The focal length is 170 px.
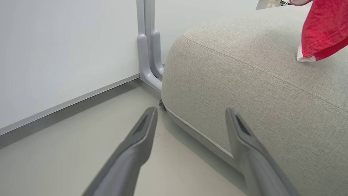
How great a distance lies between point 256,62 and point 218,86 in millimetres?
85

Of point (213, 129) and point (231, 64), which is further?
point (213, 129)

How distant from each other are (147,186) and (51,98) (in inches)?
14.76

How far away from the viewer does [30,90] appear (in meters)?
0.467

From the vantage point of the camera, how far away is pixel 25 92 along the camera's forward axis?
0.460m

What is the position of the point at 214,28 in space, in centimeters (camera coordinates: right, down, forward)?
(9.8, -16.8, 41.1)

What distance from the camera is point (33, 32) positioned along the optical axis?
41.4 cm

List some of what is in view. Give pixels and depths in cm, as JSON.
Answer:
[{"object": "wall", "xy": [32, 35], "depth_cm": 41.5}]

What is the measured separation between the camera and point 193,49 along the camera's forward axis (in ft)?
1.286

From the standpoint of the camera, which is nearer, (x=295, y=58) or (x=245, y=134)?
(x=245, y=134)

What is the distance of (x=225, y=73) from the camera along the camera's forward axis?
342 millimetres

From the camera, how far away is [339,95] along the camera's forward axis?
0.823 ft

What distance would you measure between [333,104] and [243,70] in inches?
6.07

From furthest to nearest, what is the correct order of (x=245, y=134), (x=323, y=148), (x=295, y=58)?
(x=295, y=58), (x=323, y=148), (x=245, y=134)

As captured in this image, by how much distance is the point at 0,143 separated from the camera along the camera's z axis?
0.507 m

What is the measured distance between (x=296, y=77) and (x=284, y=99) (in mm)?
46

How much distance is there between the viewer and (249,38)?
36.5 centimetres

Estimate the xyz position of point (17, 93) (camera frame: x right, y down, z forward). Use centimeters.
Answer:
(-39.7, -1.2, 44.8)
